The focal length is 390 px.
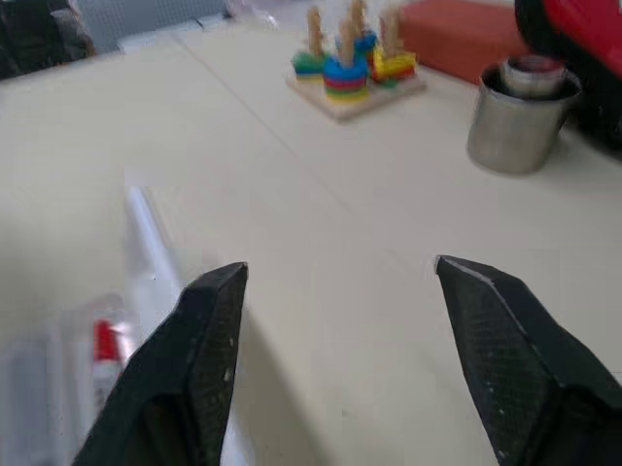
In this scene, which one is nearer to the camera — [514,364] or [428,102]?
[514,364]

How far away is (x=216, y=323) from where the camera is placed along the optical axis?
0.241 ft

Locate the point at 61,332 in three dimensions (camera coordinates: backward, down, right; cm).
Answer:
(-25.2, 6.6, -16.2)

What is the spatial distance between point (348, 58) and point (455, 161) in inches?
6.19

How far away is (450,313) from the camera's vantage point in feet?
0.315

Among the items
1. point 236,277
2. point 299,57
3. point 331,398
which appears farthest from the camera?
point 299,57

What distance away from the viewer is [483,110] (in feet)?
1.083

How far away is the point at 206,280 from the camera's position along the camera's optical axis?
0.086 metres

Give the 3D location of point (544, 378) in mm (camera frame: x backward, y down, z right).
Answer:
(-59, 23, 37)

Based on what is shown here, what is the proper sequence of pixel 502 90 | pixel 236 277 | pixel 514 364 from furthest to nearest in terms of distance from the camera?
pixel 502 90 > pixel 236 277 > pixel 514 364

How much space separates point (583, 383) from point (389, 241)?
0.240 metres

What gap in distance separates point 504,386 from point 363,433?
15.2 centimetres

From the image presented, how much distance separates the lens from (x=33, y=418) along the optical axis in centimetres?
21.3

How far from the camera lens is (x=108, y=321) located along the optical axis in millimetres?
256

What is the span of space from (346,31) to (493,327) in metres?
0.388

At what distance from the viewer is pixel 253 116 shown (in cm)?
44.2

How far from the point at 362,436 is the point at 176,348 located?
0.551 ft

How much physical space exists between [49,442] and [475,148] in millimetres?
382

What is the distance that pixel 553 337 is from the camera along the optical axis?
0.064 metres

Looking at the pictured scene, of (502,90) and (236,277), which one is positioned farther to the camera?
(502,90)

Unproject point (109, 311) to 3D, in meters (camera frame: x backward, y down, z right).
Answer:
(-0.262, 0.054, -0.135)

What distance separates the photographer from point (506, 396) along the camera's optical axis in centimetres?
6.9

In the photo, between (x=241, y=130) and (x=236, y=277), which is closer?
(x=236, y=277)
